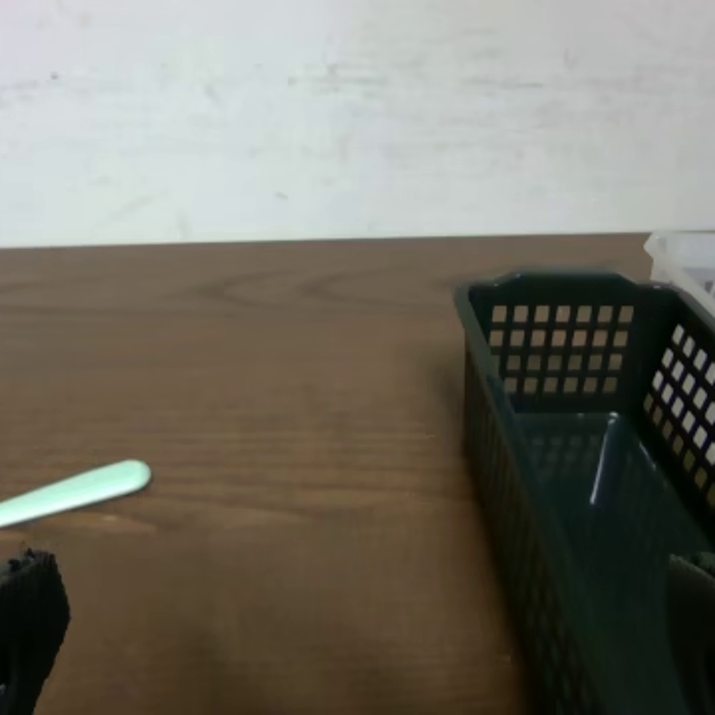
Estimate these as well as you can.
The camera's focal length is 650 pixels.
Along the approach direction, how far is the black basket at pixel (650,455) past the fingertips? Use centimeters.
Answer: 22.9
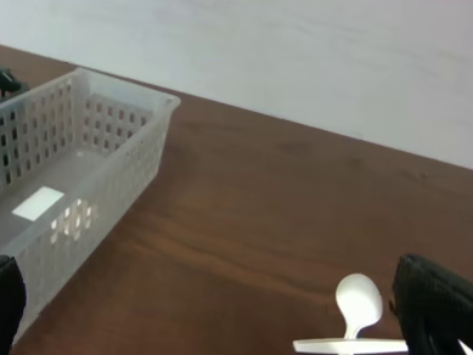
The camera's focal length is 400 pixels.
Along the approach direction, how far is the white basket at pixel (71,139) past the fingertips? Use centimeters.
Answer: 32.6
